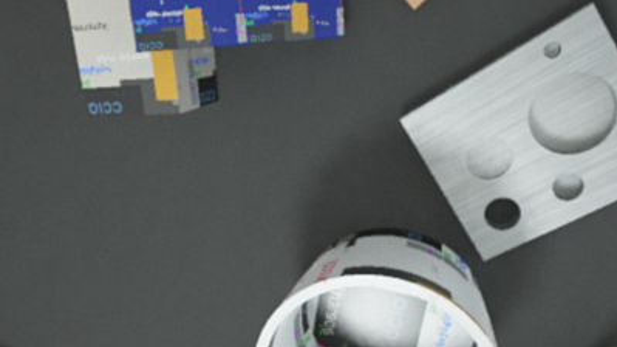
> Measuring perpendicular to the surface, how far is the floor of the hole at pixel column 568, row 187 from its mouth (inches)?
roughly 0.4 in
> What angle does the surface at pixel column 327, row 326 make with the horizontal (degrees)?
roughly 0°
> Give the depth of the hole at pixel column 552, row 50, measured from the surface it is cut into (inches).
roughly 0.2 in
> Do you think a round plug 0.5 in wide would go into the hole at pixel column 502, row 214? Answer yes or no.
yes
